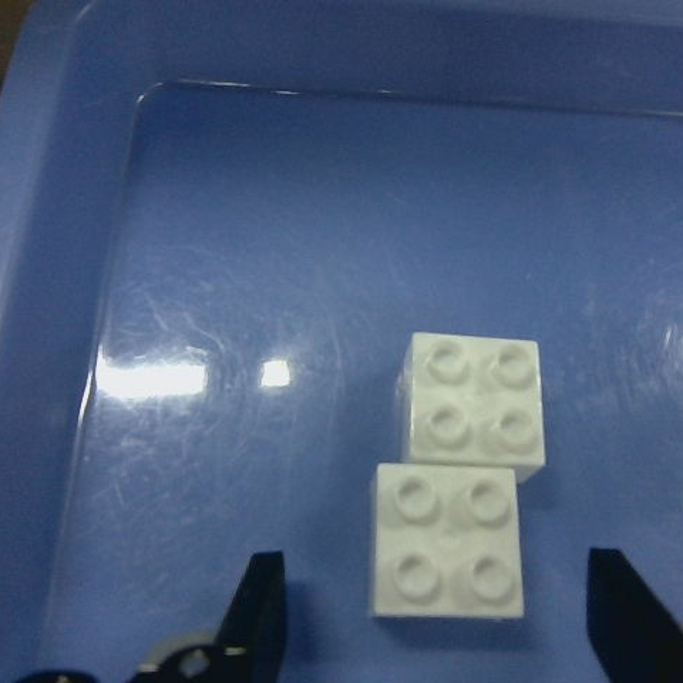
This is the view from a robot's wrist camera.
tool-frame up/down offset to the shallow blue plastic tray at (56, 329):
6.0 centimetres up
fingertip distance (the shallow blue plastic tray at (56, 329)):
11.1 centimetres
